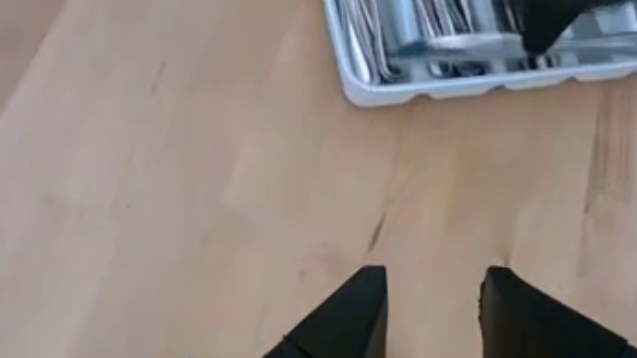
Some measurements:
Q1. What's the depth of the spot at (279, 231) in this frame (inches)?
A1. 14.6 inches

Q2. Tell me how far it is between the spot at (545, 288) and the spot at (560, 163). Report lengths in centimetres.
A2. 9.3 centimetres

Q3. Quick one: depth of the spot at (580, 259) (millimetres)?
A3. 393 millimetres

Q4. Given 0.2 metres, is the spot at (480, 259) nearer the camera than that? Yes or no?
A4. no

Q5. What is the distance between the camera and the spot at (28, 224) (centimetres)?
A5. 35.1 centimetres

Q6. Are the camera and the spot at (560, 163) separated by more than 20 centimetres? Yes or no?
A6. yes

